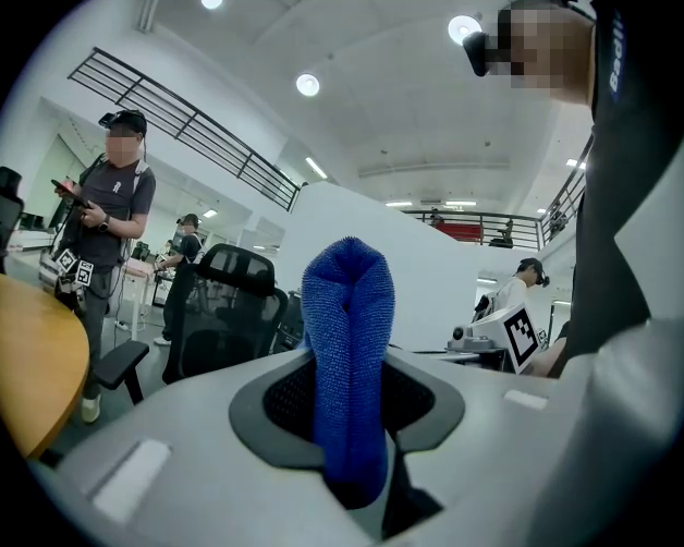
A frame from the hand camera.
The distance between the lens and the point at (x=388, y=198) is 690.4 centimeters.
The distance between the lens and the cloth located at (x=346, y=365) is 8.9 centimeters.
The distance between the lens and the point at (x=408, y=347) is 195.7 centimeters.
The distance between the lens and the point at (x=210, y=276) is 59.7 centimeters.
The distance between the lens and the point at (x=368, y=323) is 9.3 centimeters.
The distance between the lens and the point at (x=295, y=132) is 344.8 centimeters.
